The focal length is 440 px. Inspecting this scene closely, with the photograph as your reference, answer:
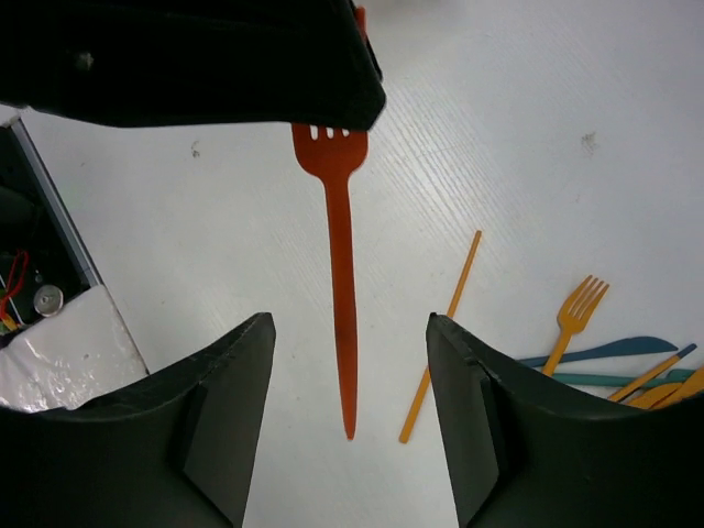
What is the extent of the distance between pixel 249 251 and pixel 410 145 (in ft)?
0.57

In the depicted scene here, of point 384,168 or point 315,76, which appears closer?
point 315,76

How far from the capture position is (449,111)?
1.274 feet

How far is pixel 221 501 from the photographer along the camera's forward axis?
9.1 centimetres

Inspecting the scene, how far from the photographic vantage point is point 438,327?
0.428 ft

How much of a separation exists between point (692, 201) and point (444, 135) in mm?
210

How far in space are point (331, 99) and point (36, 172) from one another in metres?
0.45

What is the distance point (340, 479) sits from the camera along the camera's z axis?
1.172 feet

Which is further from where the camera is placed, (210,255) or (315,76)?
(210,255)

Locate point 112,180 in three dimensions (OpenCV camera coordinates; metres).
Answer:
(-0.229, -0.079, 0.418)

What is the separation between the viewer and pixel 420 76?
39.6cm

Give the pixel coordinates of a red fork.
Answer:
[339,252]

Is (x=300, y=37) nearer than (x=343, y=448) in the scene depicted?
Yes

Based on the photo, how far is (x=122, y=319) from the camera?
0.40m

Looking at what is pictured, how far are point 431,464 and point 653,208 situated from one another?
0.28 m

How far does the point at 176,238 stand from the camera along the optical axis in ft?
1.32

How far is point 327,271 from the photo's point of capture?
381mm

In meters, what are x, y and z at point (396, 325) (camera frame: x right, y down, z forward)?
(0.041, 0.053, 0.369)
